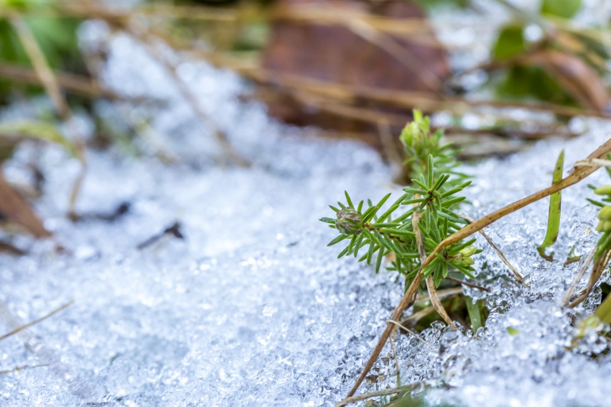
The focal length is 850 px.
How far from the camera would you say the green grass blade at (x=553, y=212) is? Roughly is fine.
~30 centimeters.
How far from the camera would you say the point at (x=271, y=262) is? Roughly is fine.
~36 centimeters.
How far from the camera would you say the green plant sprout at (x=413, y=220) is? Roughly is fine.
~30 centimeters.
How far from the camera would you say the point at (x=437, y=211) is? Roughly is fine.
~30 centimeters.
